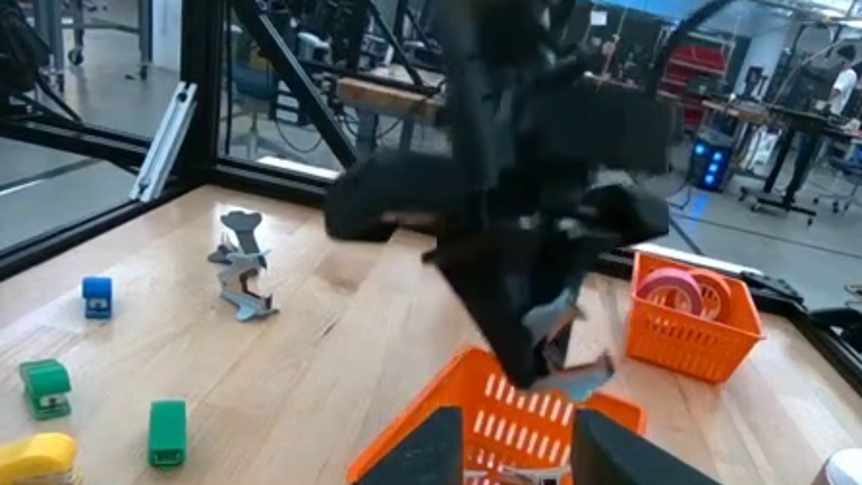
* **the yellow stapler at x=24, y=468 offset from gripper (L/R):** 203 mm left
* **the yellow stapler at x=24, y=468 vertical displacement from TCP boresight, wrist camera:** 95 mm down
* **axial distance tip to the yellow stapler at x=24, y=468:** 136 mm
